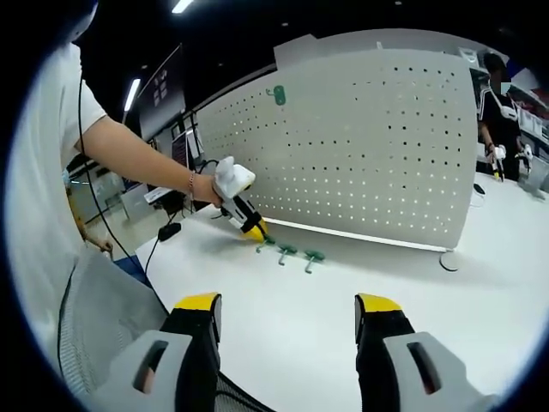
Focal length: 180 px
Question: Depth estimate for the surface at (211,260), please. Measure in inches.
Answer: 15.3 inches

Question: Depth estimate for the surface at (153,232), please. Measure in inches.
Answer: 95.0 inches

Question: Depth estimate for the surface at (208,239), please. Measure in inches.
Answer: 18.9 inches

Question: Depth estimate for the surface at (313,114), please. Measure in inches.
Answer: 12.0 inches

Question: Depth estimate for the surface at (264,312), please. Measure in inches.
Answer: 9.8 inches

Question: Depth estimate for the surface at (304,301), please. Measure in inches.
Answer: 10.1 inches

